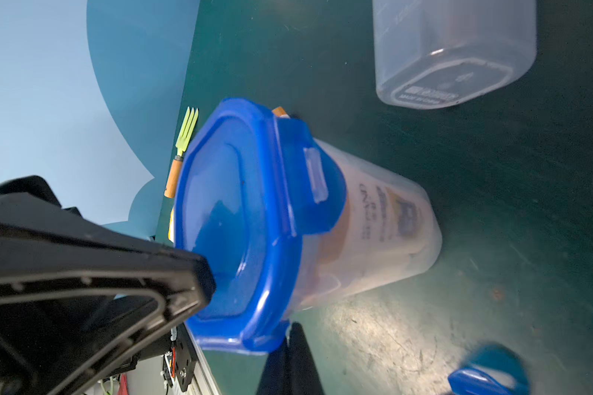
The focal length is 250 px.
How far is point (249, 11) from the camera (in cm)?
40.0
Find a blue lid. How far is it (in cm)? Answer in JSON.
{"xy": [261, 191], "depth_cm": 7.6}
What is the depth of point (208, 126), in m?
0.10
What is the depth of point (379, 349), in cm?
18.8
